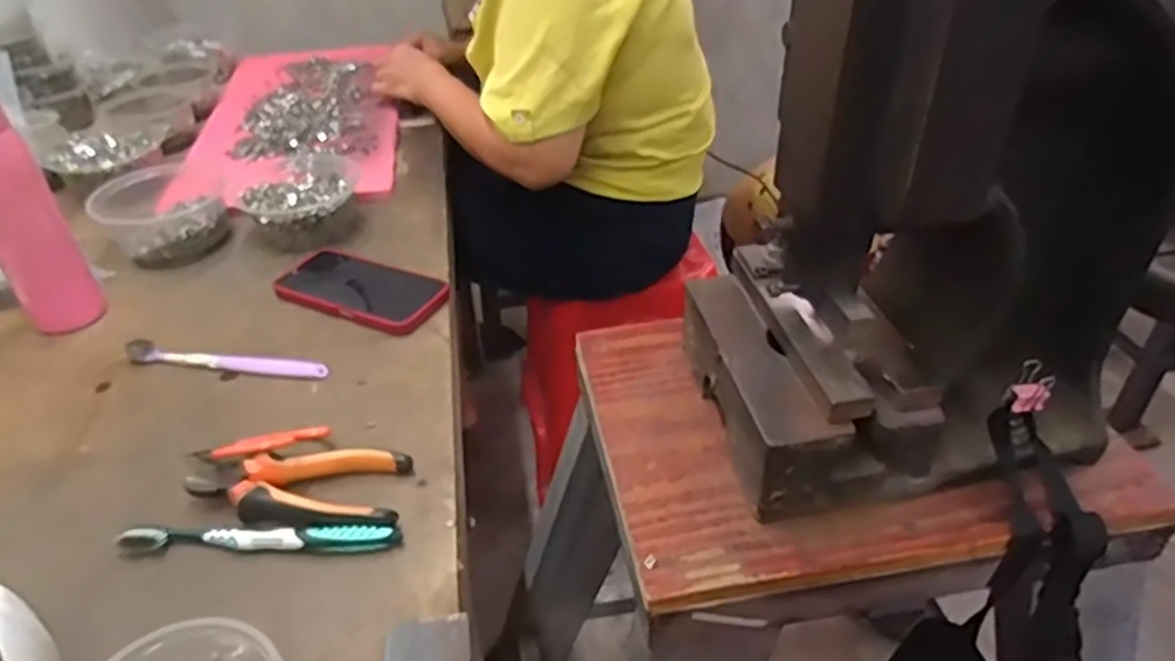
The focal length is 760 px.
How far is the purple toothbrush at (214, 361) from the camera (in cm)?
66.0
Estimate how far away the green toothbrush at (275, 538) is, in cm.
50.4
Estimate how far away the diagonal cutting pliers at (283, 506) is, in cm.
52.9
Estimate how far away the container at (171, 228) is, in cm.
83.2
